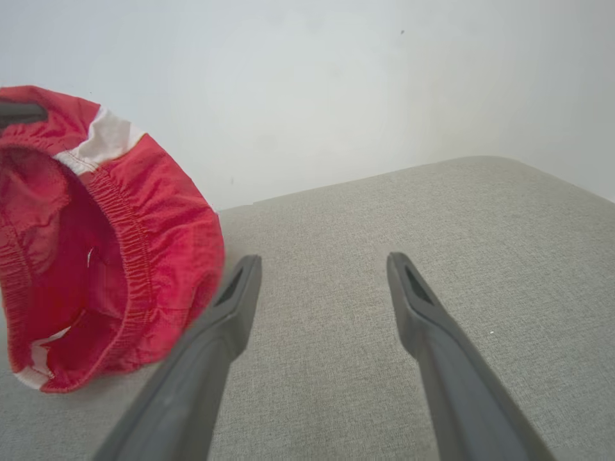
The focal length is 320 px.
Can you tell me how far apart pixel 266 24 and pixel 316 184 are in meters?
0.303

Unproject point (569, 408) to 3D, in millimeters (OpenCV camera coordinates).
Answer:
(153, 104, 160)

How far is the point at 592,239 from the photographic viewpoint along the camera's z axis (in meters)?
0.268

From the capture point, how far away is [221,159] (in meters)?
0.684

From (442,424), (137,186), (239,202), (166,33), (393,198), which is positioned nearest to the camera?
(442,424)

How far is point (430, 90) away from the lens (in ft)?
2.073

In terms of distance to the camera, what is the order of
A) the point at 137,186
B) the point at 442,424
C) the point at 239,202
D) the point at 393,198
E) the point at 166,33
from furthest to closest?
the point at 239,202, the point at 166,33, the point at 393,198, the point at 137,186, the point at 442,424

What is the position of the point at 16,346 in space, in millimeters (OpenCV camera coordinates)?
(-205, 82, 226)

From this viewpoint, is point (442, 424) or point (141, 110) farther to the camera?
point (141, 110)

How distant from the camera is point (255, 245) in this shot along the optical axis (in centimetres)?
37.0

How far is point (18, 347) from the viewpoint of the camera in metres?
0.227

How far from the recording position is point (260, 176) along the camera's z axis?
2.300ft

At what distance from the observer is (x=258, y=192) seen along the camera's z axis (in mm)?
715

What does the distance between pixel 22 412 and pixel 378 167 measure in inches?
25.71

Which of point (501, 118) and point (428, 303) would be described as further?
point (501, 118)

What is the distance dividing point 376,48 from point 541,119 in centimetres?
39.4

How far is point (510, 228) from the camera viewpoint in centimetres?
30.4

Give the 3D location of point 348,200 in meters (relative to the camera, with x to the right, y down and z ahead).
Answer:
(0.057, -0.042, 0.440)

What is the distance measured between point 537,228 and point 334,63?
477mm

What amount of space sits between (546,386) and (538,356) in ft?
0.068

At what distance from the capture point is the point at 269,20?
58.4 centimetres

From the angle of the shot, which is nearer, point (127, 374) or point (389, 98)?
point (127, 374)

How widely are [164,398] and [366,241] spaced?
285 millimetres
